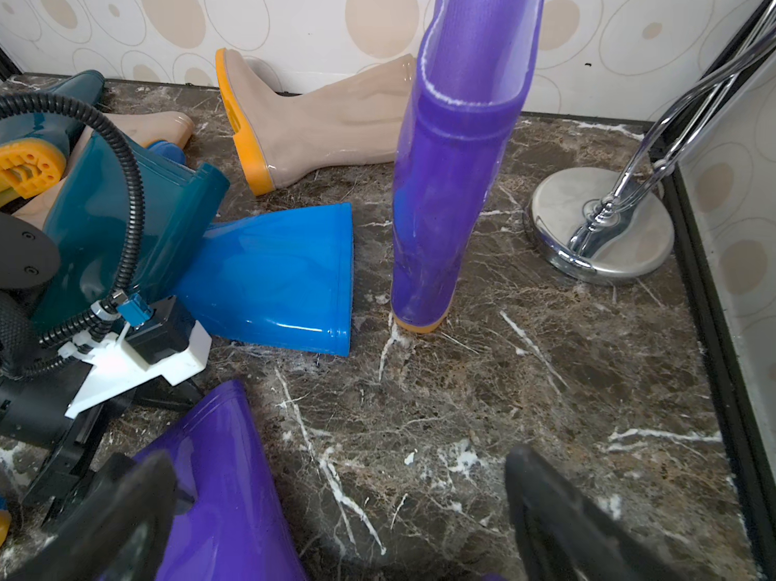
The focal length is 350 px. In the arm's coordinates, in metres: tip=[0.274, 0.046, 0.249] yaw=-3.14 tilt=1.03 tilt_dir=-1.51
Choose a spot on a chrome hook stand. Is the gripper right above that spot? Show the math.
Chrome hook stand: pixel (601, 223)
Where the gripper would land: (364, 494)
Offset right in the image: about 0.264 m
Offset up in the image: about 0.236 m
Image right, in the arm's axes = (cos(yaw), sin(yaw)) = (cos(-3.14), sin(-3.14)) = (-1.000, -0.002)
Image up, in the arm's axes = (-sin(yaw), cos(yaw)) = (0.002, -1.000)
Move = offset right * image right + offset up * image up = 0.264 * (-1.000, -0.002) + 0.236 * (0.002, -1.000) = (-0.264, -0.237) m
Target = tip + move = (0.274, 0.046) + (-0.264, -0.237) = (0.010, -0.191) m
Distance to move = sqrt((-0.264)^2 + (-0.237)^2) = 0.355 m
Lined up (within 0.02 m)? 0.355 >= 0.02, so no
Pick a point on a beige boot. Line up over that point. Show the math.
Beige boot: pixel (332, 126)
Where the gripper would land: (364, 494)
Offset right in the image: about -0.030 m
Offset up in the image: about 0.382 m
Image right, in the arm's axes = (cos(yaw), sin(yaw)) = (cos(-3.14), sin(-3.14)) = (-1.000, -0.002)
Image up, in the arm's axes = (-sin(yaw), cos(yaw)) = (0.002, -1.000)
Move = offset right * image right + offset up * image up = -0.030 * (-1.000, -0.002) + 0.382 * (0.002, -1.000) = (0.031, -0.382) m
Target = tip + move = (0.274, 0.046) + (0.031, -0.382) = (0.305, -0.336) m
Distance to move = sqrt(0.031^2 + (-0.382)^2) = 0.383 m
Lined up to begin with (within 0.02 m)? 0.383 >= 0.02, so no
